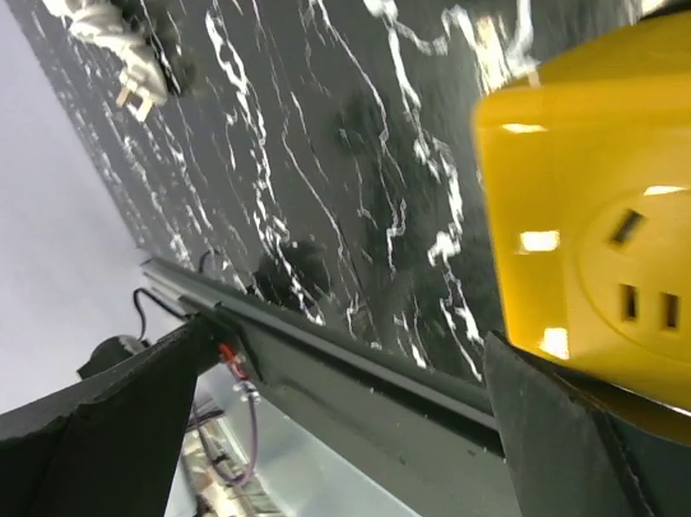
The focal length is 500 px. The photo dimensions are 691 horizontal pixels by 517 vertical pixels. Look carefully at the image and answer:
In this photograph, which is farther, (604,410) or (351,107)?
(351,107)

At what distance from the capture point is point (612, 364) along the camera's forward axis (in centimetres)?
8.9

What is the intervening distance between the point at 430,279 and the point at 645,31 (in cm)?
13.9

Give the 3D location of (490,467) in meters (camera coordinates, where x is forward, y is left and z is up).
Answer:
(0.262, -0.077, -0.112)

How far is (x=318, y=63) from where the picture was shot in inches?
8.45

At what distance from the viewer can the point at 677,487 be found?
2.46 inches

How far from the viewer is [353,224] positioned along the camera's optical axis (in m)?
0.255

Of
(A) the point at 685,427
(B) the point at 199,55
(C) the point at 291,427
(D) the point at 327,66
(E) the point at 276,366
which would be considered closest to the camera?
(A) the point at 685,427

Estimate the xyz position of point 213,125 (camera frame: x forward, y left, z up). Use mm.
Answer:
(329, 86, 87)

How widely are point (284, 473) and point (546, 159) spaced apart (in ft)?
2.441

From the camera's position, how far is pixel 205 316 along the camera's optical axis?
58.5 cm

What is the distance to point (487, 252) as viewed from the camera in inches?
7.39

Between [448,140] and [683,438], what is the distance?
0.128 meters

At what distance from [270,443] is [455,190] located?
24.23 inches

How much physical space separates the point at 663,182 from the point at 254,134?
0.252 metres

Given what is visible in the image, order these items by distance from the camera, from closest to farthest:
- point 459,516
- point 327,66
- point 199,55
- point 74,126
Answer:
point 327,66 < point 199,55 < point 459,516 < point 74,126

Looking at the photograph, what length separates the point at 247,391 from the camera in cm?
62.3

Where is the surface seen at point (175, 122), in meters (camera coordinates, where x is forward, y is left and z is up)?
(0.382, 0.130, 0.103)

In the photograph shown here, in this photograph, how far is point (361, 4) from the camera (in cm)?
18.0

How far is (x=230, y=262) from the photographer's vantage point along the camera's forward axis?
0.447 m

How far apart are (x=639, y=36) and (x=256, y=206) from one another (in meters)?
0.270

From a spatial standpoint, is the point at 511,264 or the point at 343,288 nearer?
the point at 511,264

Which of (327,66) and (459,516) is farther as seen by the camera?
(459,516)
